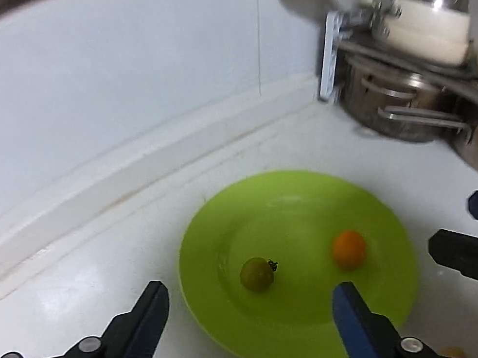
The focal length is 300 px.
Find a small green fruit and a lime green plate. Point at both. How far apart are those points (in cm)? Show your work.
Small green fruit: at (257, 275), depth ≈ 23.9 cm
Lime green plate: at (298, 321), depth ≈ 23.0 cm
Gap in the image plane ≈ 5.1 cm
Depth gap = 23.9 − 23.0 = 0.9 cm
Distance = √(gap in the image plane² + depth gap²) = √(5.1² + 0.9²) = 5.2 cm
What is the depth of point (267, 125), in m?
0.445
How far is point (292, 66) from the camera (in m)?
0.435
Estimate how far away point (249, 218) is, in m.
0.306
